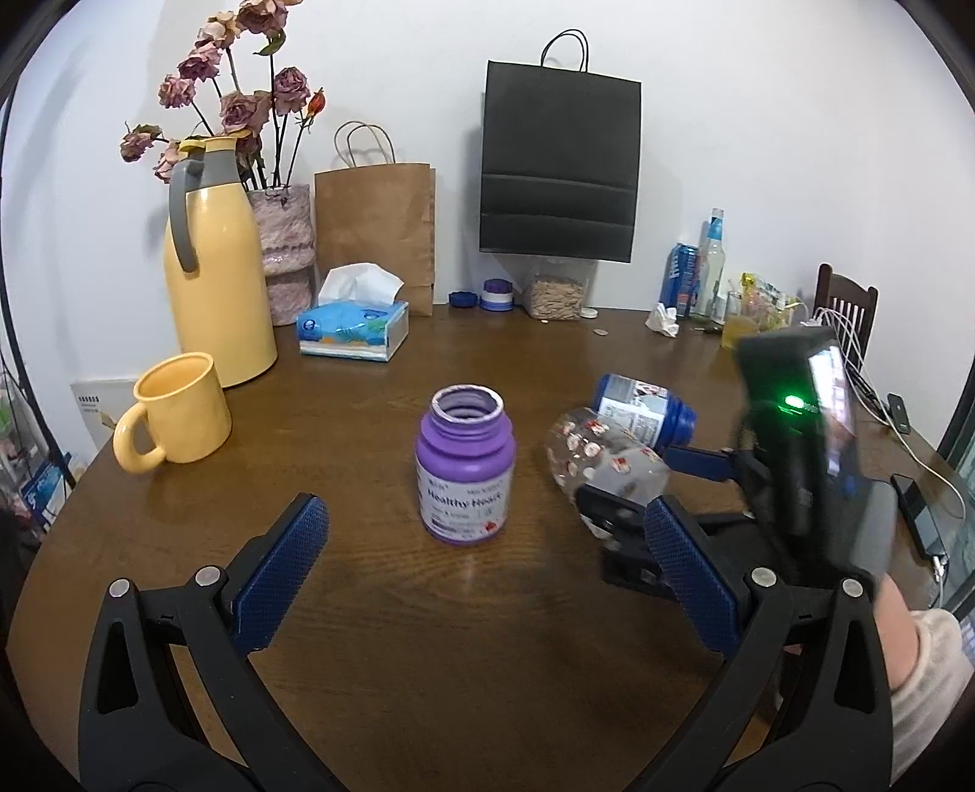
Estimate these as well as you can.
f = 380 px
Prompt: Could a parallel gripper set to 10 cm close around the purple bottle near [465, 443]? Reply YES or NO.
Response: YES

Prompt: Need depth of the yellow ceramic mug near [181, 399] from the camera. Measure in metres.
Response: 0.251 m from the camera.

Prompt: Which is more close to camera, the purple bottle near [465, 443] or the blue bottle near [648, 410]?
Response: The purple bottle is closer to the camera.

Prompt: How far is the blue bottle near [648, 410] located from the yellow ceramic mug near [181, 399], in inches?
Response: I get 16.3 in.

